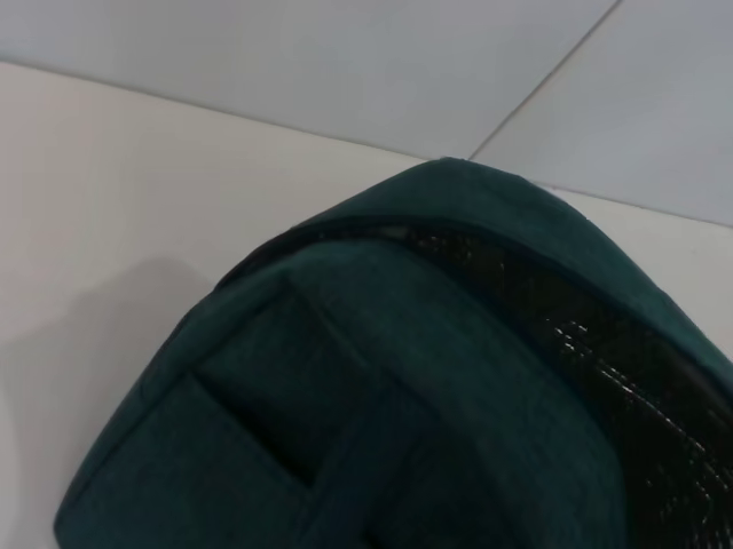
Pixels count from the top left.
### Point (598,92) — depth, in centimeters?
Approx. 51.1 cm.

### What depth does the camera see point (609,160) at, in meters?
Approx. 0.592 m.

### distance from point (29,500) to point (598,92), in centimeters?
Approx. 44.4 cm.

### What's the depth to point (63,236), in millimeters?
Approx. 340 mm.

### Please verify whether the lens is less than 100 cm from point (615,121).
Yes.

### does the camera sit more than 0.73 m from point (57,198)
No.

